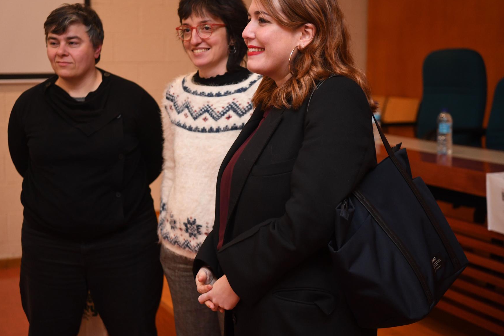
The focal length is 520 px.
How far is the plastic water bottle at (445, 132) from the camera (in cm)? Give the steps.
Endpoints: (444, 108), (443, 155)
Physical size ≈ 28.8 cm
Size in the image = √((444 − 443)² + (155 − 108)²) = 47 px
Distance = focal length × physical size / size in the image = 520 × 28.8 / 47 = 318.6 cm
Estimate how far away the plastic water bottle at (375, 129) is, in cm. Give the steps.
Endpoints: (376, 102), (377, 144)
Physical size ≈ 29.8 cm
Size in the image = √((377 − 376)² + (144 − 102)²) = 42 px
Distance = focal length × physical size / size in the image = 520 × 29.8 / 42 = 369.0 cm
